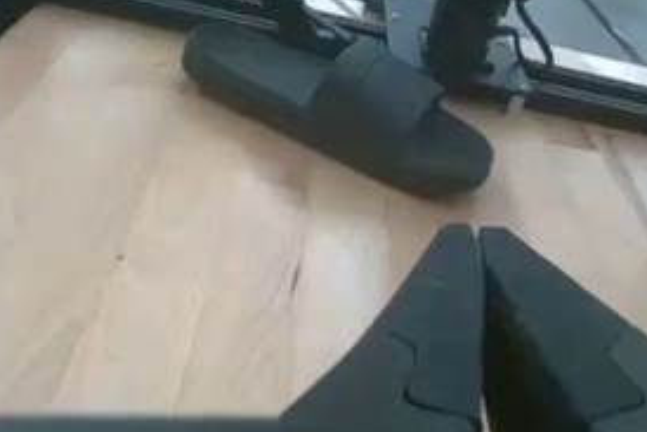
Query: Edge to edge, how wide is the black slide at column 353, row 105? In millimeters, please. A rough figure will do.
Result: The true width of the black slide at column 353, row 105 is 82 mm.
Query: What's the z-distance of the black slide at column 353, row 105 from the camera? In millimeters, please. A rough figure will do.
Result: From the viewpoint of this photo, the black slide at column 353, row 105 is 497 mm away.
